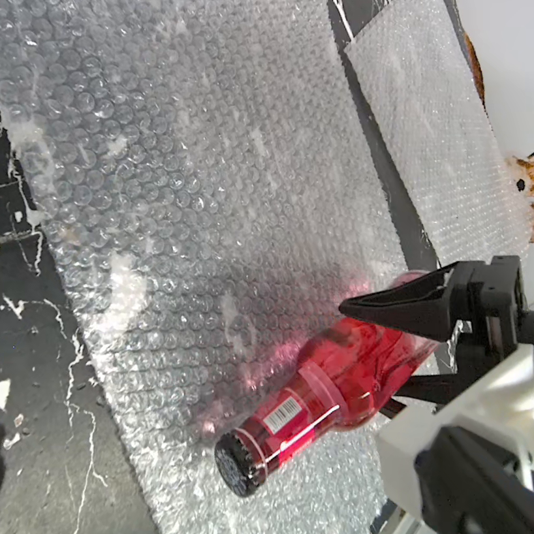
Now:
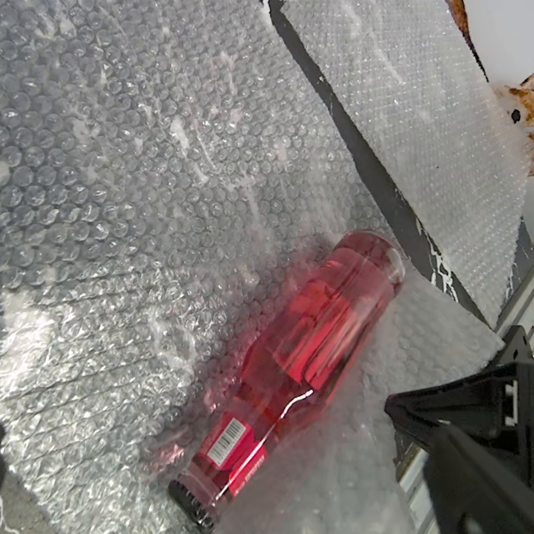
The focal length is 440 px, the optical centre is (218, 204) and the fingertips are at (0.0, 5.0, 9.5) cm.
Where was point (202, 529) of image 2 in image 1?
[249, 485]
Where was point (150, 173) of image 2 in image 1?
[233, 172]
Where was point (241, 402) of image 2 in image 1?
[290, 389]
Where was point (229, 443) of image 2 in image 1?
[284, 416]
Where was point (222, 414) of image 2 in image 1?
[280, 398]
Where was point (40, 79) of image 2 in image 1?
[159, 71]
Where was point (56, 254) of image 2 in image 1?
[155, 228]
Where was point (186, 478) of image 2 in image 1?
[242, 436]
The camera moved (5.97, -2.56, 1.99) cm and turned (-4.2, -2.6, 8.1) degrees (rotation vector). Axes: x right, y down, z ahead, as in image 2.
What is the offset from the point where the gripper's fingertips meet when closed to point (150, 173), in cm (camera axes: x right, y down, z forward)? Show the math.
Same point in image 1: (233, 172)
Lens distortion: small
Corrected for the turn = (233, 172) rotated by (4.2, 2.6, -8.1) degrees = (246, 136)
Parallax in x = 246 - 150 = 96 px
Pixels from centre = 246 - 218 = 28 px
Depth = (focal length × move right - pixels from centre × move ahead) / parallax = (440 × 5.97 - 28 × 1.99) / 96 = (2626.8 - 55.72) / 96 = 2571.08 / 96 = 26.8 cm
Right of the camera = (x - centre x) × depth / focal length = (150 - 218) × 26.8 / 440 = -4.1 cm
Down from the camera = (y - centre y) × depth / focal length = (173 - 204) × 26.8 / 440 = -1.9 cm
Offset = (right, down, depth) - fingertips = (-4.1, -1.9, 26.8) - (0.0, 5.0, 9.5) = (-4.1, -6.9, 17.3) cm
Would the fingertips close on that exact spot? no
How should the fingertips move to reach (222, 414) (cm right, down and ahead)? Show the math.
Same point in image 1: (280, 398)
Lens distortion: small
Corrected for the turn = (280, 398) rotated by (4.2, 2.6, -8.1) degrees = (322, 350)
Parallax in x = 322 - 222 = 100 px
Pixels from centre = 322 - 218 = 104 px
Depth = (focal length × move right - pixels from centre × move ahead) / parallax = (440 × 5.97 - 104 × 1.99) / 100 = (2626.8 - 206.96) / 100 = 2419.84 / 100 = 24.2 cm
Right of the camera ≈ 0.3 cm
Down from the camera ≈ 10.8 cm
Offset = (right, down, depth) - fingertips = (0.3, 10.8, 24.2) - (0.0, 5.0, 9.5) = (0.3, 5.8, 14.7) cm
Would the fingertips close on that exact spot? no
